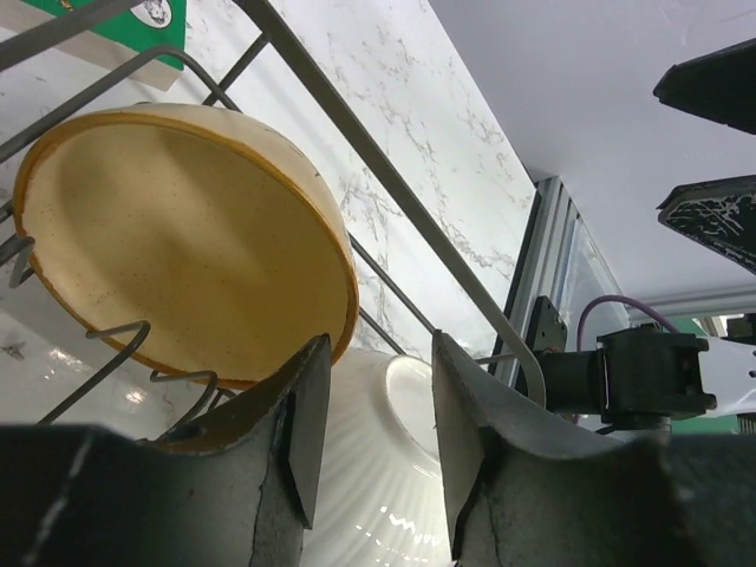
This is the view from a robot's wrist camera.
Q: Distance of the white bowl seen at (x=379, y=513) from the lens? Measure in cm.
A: 16.0 cm.
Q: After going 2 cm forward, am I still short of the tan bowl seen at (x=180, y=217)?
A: Yep.
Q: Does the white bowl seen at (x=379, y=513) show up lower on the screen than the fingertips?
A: Yep.
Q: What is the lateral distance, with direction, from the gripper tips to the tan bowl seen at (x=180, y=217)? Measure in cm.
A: Left 7.4 cm.
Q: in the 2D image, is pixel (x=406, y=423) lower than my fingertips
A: Yep.
